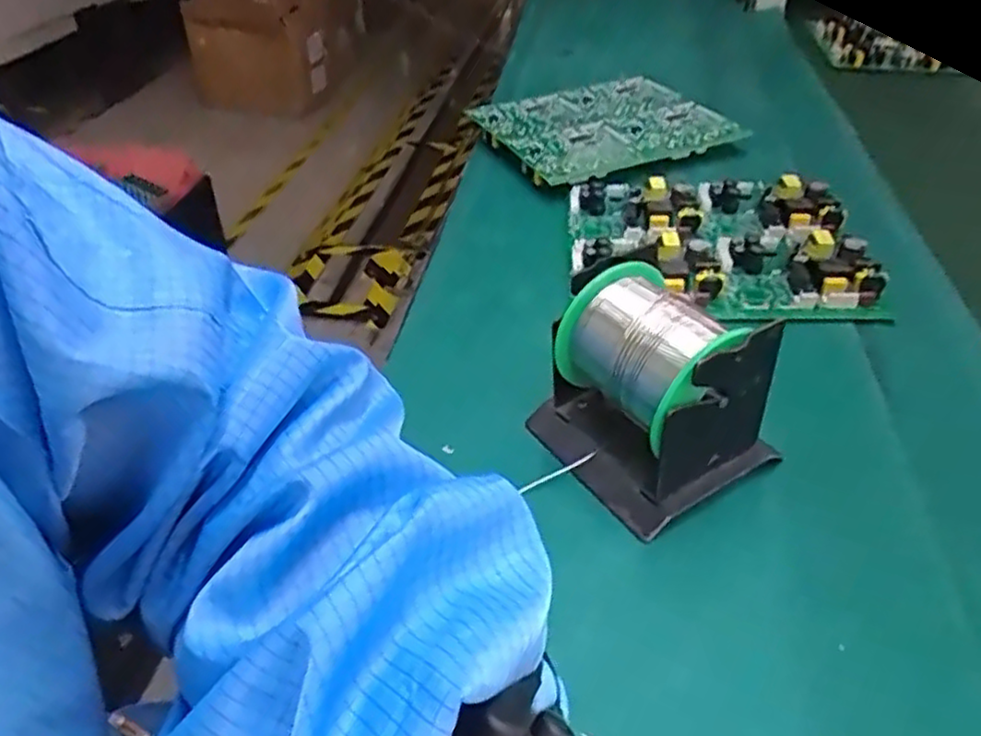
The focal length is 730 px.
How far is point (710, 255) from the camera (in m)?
0.480
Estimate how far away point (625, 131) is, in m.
0.613
